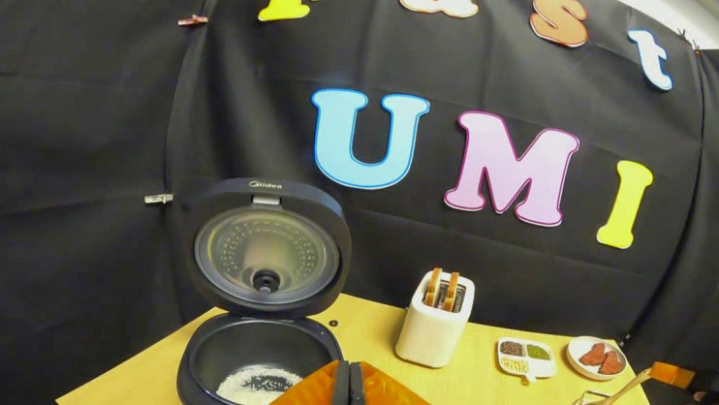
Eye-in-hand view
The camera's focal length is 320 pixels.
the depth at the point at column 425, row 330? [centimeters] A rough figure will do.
about 56 centimeters
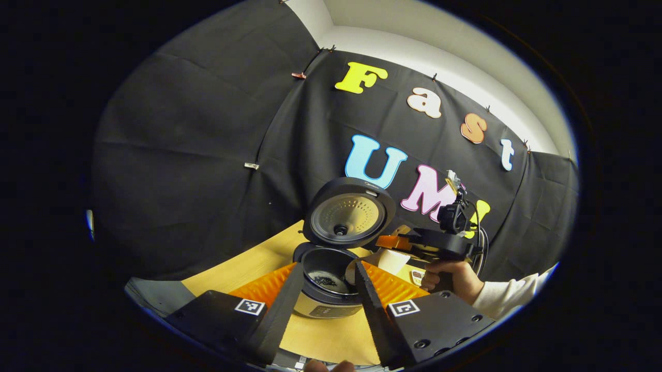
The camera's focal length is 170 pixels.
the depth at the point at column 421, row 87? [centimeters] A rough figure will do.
about 81 centimeters
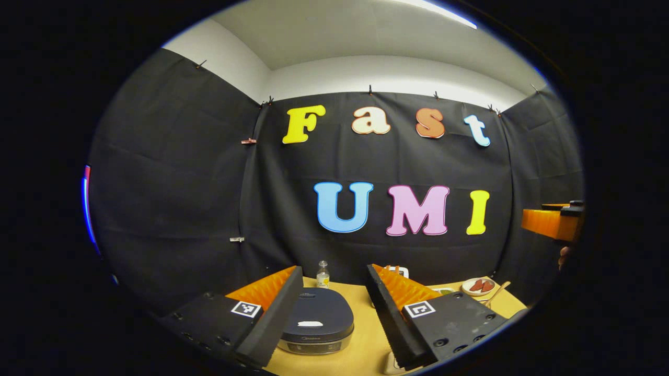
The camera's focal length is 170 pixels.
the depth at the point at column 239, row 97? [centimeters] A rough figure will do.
about 93 centimeters
